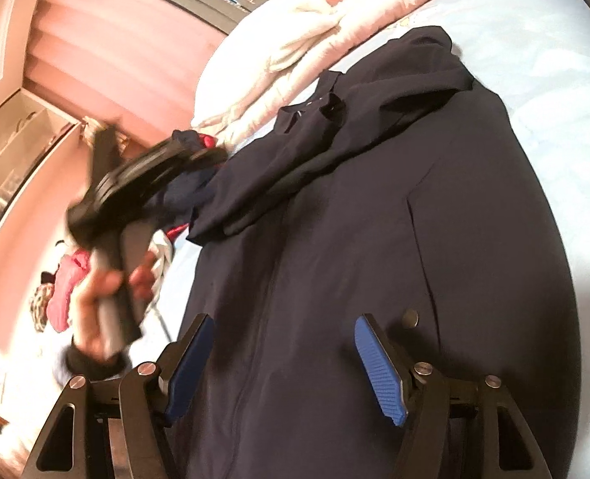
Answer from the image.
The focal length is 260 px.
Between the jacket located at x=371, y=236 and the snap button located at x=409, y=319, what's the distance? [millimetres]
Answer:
80 millimetres
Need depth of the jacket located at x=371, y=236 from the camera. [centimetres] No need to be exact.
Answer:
21 centimetres
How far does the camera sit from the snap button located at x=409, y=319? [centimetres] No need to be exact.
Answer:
15 centimetres
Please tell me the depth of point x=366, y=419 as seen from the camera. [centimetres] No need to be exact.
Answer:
13 centimetres
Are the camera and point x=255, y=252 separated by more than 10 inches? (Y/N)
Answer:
Y
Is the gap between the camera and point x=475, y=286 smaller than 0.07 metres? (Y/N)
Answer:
N
